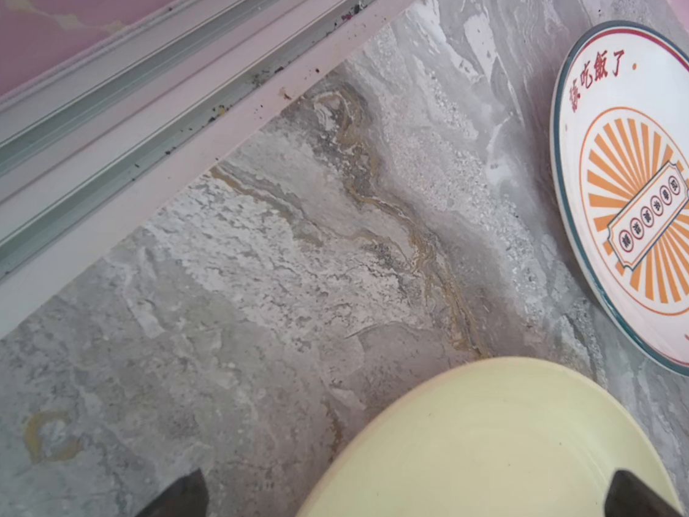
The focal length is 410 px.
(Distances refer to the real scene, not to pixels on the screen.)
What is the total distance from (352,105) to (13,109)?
134 mm

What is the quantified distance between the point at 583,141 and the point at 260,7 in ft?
0.626

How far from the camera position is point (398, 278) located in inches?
6.79

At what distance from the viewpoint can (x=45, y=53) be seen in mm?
183

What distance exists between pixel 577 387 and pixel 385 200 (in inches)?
4.32

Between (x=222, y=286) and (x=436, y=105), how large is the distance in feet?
0.412

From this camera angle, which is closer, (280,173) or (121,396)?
(121,396)

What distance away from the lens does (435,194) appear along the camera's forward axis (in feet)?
0.612

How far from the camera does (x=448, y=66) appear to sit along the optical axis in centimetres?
20.4

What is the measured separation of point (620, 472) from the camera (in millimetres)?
85

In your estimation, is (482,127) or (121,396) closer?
(121,396)

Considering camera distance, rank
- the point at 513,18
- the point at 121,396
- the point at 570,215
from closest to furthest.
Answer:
the point at 121,396, the point at 570,215, the point at 513,18

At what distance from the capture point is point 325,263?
16.3cm

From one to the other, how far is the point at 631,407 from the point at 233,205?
0.725ft

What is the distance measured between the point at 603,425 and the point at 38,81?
275 millimetres

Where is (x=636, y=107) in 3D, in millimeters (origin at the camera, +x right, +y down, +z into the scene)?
(192, -93, 245)

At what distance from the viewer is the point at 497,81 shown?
21.4 centimetres

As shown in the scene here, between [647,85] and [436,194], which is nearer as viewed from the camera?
[436,194]

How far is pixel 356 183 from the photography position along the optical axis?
174 mm

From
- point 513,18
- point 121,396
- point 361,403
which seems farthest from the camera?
point 513,18

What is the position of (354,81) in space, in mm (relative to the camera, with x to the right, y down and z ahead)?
(5, -73, 184)

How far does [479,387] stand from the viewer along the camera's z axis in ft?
0.489

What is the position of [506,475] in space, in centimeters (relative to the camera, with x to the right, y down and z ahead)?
(6.9, 8.6, 16.6)
